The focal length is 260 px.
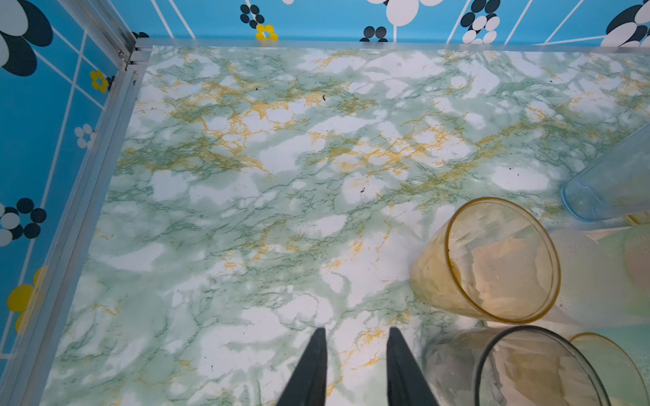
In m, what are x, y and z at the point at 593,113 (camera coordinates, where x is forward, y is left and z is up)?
(0.374, -0.448, 0.139)

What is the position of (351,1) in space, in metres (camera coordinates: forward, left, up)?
(0.411, -0.045, 0.311)

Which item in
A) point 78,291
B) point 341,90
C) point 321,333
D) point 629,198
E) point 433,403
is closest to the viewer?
point 433,403

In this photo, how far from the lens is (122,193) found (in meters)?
0.352

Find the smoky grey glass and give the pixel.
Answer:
[528,378]

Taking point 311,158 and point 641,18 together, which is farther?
point 641,18

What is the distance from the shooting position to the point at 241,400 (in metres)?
0.270

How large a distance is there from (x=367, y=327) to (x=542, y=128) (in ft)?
1.275

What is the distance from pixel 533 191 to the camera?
33.2 centimetres

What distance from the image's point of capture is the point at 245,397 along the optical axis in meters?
0.271

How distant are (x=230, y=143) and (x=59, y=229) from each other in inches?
9.58

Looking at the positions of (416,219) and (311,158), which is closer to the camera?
(416,219)

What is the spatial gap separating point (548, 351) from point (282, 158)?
0.329 m

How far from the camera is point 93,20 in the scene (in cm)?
42.1

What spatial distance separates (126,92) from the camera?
0.428 m

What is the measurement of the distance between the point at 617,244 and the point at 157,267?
1.538ft

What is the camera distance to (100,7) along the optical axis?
410 millimetres

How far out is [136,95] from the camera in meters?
0.410
